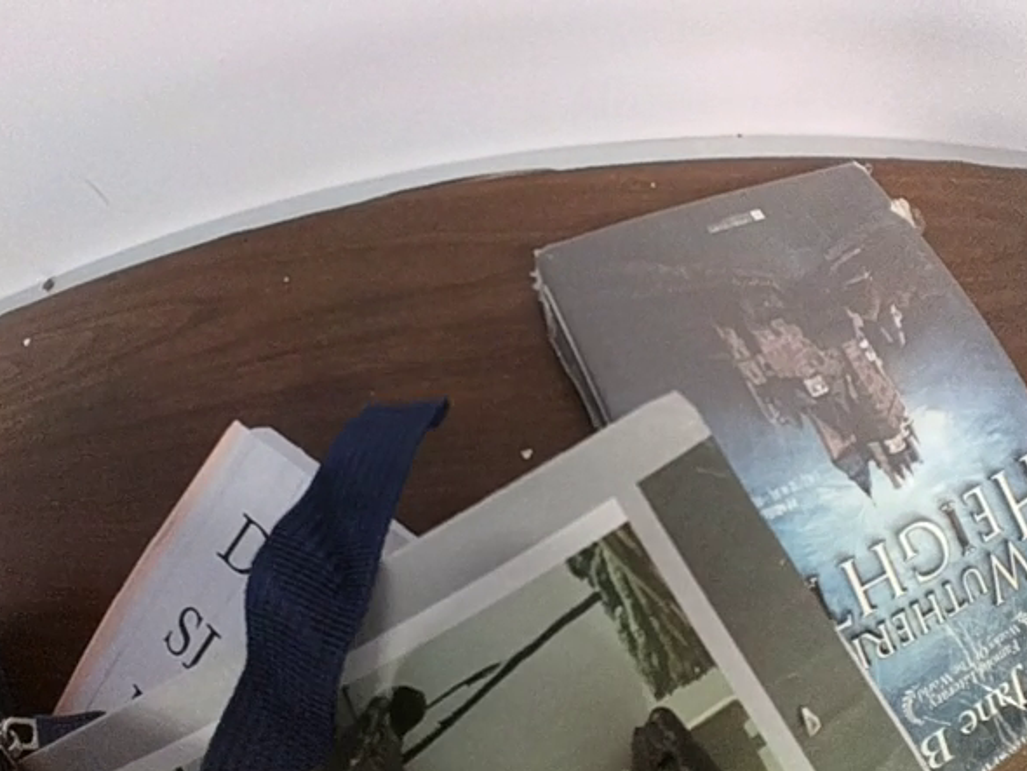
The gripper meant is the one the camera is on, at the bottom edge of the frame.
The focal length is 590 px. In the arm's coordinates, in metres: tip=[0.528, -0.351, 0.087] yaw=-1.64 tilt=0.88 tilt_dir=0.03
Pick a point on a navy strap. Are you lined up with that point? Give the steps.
Navy strap: pixel (314, 592)
Going straight down, the gripper lands at: (517, 739)
Error right in the picture ≈ -0.035 m
Error up in the picture ≈ 0.025 m
Picture right, in the arm's axes = (cos(yaw), sin(yaw)) = (cos(-1.64), sin(-1.64)) = (-0.069, -0.998)
Picture up, in the arm's axes = (-sin(yaw), cos(yaw)) = (0.998, -0.069)
Move = error right × picture right + error up × picture up = -0.035 × (-0.069, -0.998) + 0.025 × (0.998, -0.069) = (0.027, 0.033) m
New position = tip + move = (0.528, -0.351) + (0.027, 0.033) = (0.555, -0.318) m
Distance to move = √(0.027² + 0.033²) = 0.043 m
Lined up (within 0.02 m)? 0.043 ≥ 0.02, so no
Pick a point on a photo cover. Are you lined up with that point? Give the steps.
Photo cover: pixel (707, 575)
Going straight down, the gripper lands at: (517, 739)
Error right in the picture ≈ 0.034 m
Error up in the picture ≈ 0.027 m
Picture right, in the arm's axes = (cos(yaw), sin(yaw)) = (cos(-1.64), sin(-1.64)) = (-0.069, -0.998)
Picture up, in the arm's axes = (-sin(yaw), cos(yaw)) = (0.998, -0.069)
Move = error right × picture right + error up × picture up = 0.034 × (-0.069, -0.998) + 0.027 × (0.998, -0.069) = (0.025, -0.036) m
New position = tip + move = (0.528, -0.351) + (0.025, -0.036) = (0.553, -0.387) m
Distance to move = √(0.025² + (-0.036)²) = 0.044 m
Lined up (within 0.02 m)? 0.044 ≥ 0.02, so no
